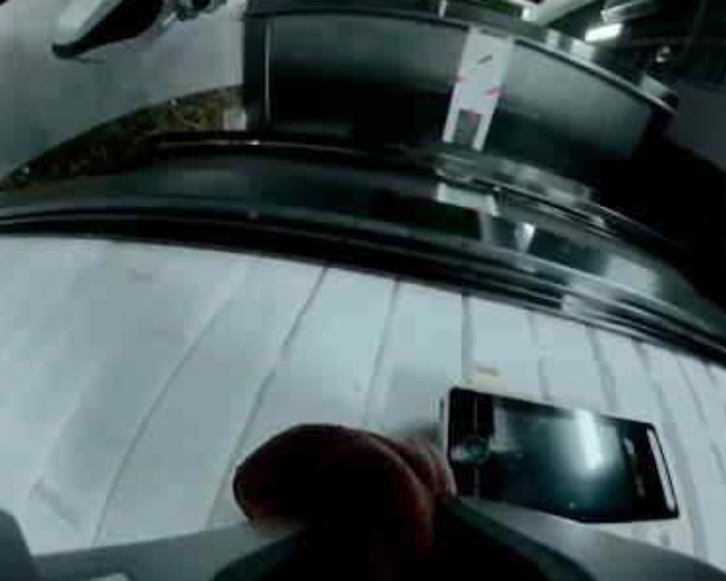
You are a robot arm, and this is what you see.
As the crow flies, the surface at x=640, y=132 to the cloth seen at x=346, y=497 is 2464 mm.
As the crow flies, the surface at x=371, y=230 to the surface at x=221, y=340 is 141 mm.
As the crow flies, the surface at x=522, y=271 to the surface at x=165, y=313 is 290 mm.
As the crow flies, the surface at x=605, y=502 to the surface at x=360, y=199 is 288 mm.
The camera is separated from the surface at x=165, y=313 by 212 mm.
Between the cloth seen at x=346, y=497 and the surface at x=640, y=132, the object deeper in the scene is the surface at x=640, y=132.
From the viewpoint of this photo, the surface at x=522, y=271 is 230 mm away.
In camera coordinates, the surface at x=371, y=230 has a depth of 245 mm.
